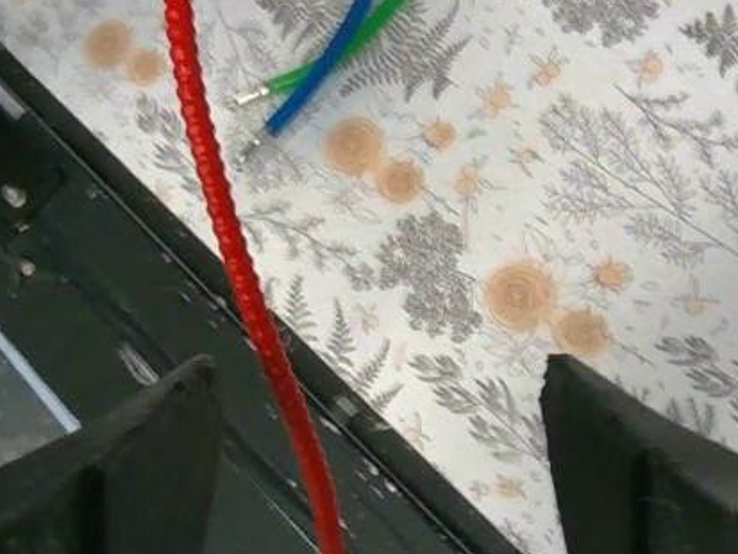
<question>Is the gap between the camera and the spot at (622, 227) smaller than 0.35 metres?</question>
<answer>no</answer>
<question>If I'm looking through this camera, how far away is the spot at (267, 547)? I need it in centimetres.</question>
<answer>46.4 centimetres</answer>
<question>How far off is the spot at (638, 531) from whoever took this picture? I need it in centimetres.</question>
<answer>9.2 centimetres</answer>
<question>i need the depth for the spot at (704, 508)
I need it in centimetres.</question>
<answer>7.5 centimetres</answer>
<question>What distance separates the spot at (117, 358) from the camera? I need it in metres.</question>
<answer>0.515 metres</answer>
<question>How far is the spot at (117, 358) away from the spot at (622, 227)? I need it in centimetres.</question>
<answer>33.3 centimetres</answer>
